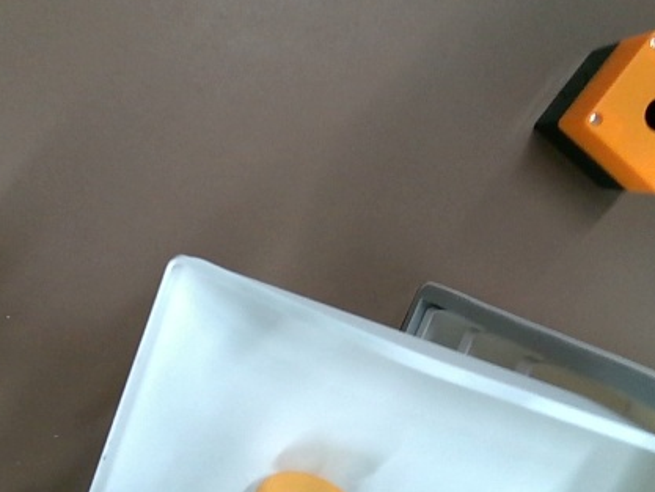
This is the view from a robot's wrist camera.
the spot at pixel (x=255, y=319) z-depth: 0.215 m.
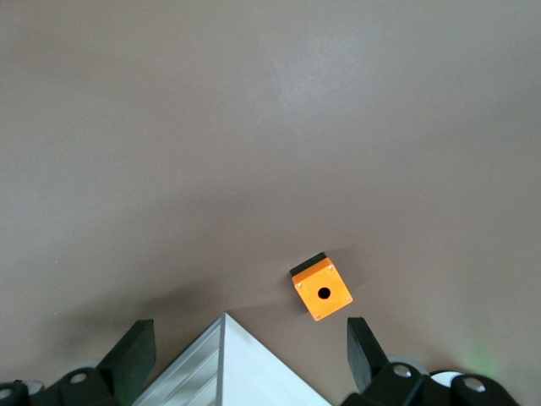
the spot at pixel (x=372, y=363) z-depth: 0.114 m.
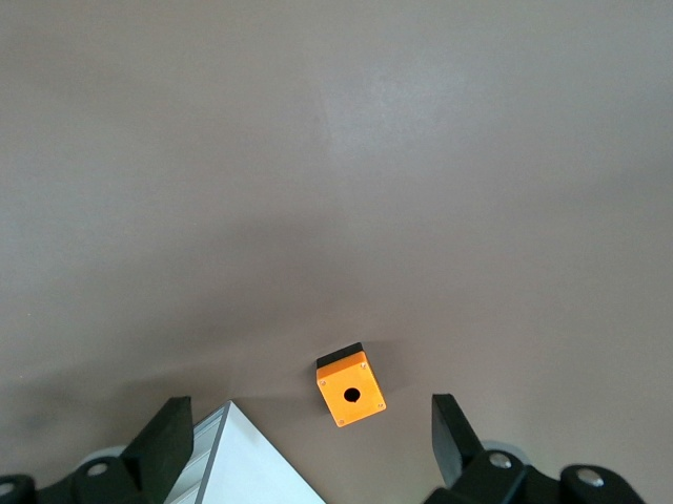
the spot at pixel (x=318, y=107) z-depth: 0.520 m.
